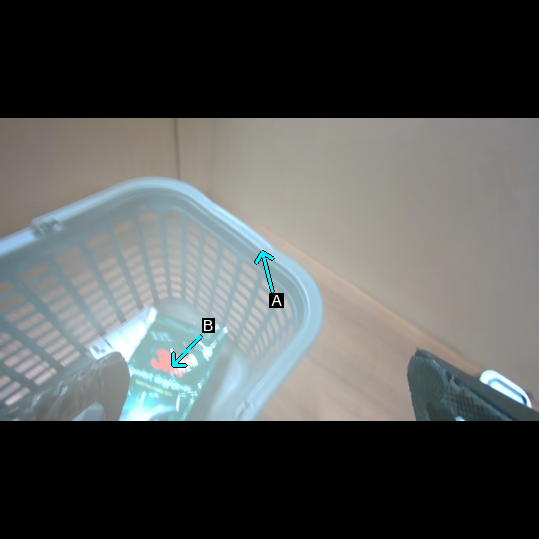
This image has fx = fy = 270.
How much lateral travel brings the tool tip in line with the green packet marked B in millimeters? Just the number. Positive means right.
-153
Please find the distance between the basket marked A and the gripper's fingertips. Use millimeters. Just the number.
251
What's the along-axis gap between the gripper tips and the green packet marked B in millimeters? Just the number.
247
